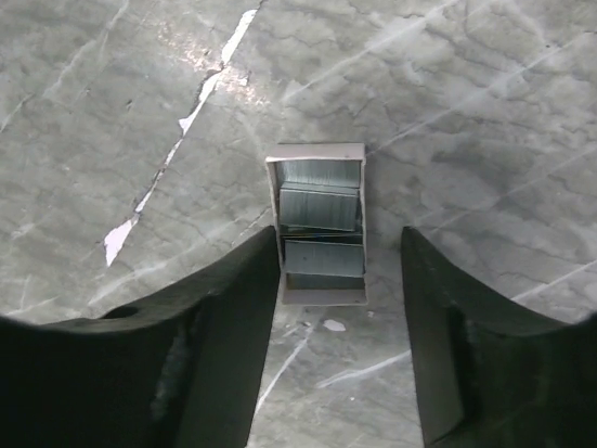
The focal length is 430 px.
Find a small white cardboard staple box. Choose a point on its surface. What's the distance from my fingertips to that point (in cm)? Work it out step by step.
Where the fingertips would meet: pixel (339, 238), depth ≈ 14.9 cm
Small white cardboard staple box: pixel (348, 150), depth ≈ 13.2 cm
Ahead = object depth − fingertip depth = 13.2 − 14.9 = -1.7 cm
Right of the fingertips ≈ 0.3 cm
Down from the fingertips ≈ -2.9 cm
Total distance = √(ahead² + right² + down²) = √((-1.7)² + 0.3² + (-2.9)²) = 3.4 cm
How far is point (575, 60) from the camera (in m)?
0.127
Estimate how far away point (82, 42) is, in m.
0.132
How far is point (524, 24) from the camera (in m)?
0.125
